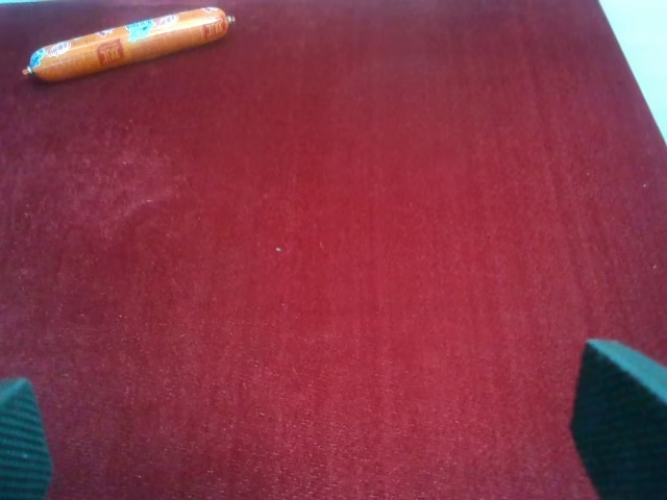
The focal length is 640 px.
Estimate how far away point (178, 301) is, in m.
0.421
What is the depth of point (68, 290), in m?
0.424
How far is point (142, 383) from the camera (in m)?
0.388
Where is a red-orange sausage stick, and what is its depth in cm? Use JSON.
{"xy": [149, 39], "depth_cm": 54.8}
